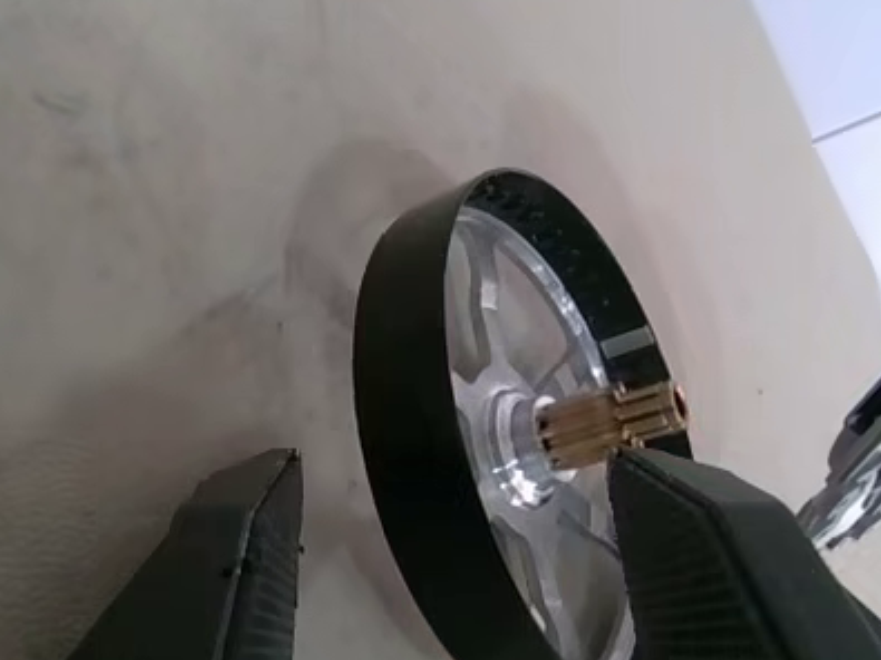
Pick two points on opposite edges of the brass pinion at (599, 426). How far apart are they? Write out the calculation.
Real size ≈ 2.6 cm
Endpoints: (541, 440), (686, 406)
Size in the image = √((686 - 541)² + (440 - 406)²) = 149 px
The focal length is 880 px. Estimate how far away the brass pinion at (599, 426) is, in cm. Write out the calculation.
Depth = focal length · real size / size in the image = 880 · 2.6 / 149 = 15.4 cm
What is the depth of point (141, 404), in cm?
9.4
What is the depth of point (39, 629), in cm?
7.7
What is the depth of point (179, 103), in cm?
11.1
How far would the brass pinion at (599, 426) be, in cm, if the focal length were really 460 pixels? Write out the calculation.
Depth = focal length · real size / size in the image = 460 · 2.6 / 149 = 8.0 cm
